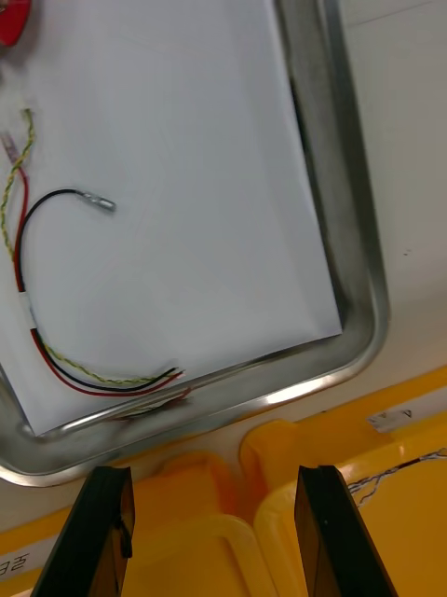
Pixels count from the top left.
(1) What's the depth of the tray at [358, 279] in this frame? I need it in cm.
Solution: 22.4 cm
(2) Estimate how far from the lens the surface at [401, 360] is. I need it in cm.
Solution: 27.0 cm
(3) Quick one: depth of the surface at [54, 375]? I need it in cm.
Solution: 22.9 cm
(4) Which is farther from the spot the photo was taken from, the surface at [272, 395] or the surface at [97, 27]?
Solution: The surface at [272, 395]
